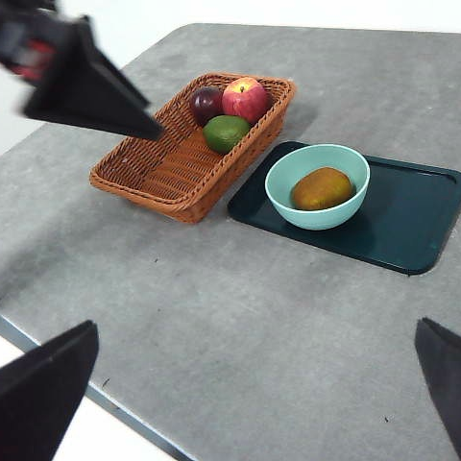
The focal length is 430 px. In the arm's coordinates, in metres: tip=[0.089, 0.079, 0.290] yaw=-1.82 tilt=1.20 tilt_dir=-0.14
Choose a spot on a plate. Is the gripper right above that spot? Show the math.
Plate: at (402, 216)
Spot straight below the gripper: below the image
Gap right in the image ≈ 0.103 m
Gap up in the image ≈ 0.306 m
Image right, in the arm's axes = (cos(yaw), sin(yaw)) = (cos(-1.82), sin(-1.82)) = (-0.247, -0.969)
Image up, in the arm's axes = (-sin(yaw), cos(yaw)) = (0.969, -0.247)
Move = gap right × image right + gap up × image up = 0.103 × (-0.247, -0.969) + 0.306 × (0.969, -0.247) = (0.271, -0.175) m
Target = tip + move = (0.089, 0.079) + (0.271, -0.175) = (0.360, -0.096) m
Distance to move = √(0.271² + (-0.175)²) = 0.323 m
Lined up (within 0.02 m)? 0.323 ≥ 0.02, so no
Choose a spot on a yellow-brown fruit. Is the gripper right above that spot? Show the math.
Yellow-brown fruit: at (323, 188)
Spot straight below the gripper: below the image
Gap right in the image ≈ 0.020 m
Gap up in the image ≈ 0.326 m
Image right, in the arm's axes = (cos(yaw), sin(yaw)) = (cos(-1.82), sin(-1.82)) = (-0.247, -0.969)
Image up, in the arm's axes = (-sin(yaw), cos(yaw)) = (0.969, -0.247)
Move = gap right × image right + gap up × image up = 0.020 × (-0.247, -0.969) + 0.326 × (0.969, -0.247) = (0.311, -0.100) m
Target = tip + move = (0.089, 0.079) + (0.311, -0.100) = (0.400, -0.021) m
Distance to move = √(0.311² + (-0.100)²) = 0.327 m
Lined up (within 0.02 m)? 0.327 ≥ 0.02, so no
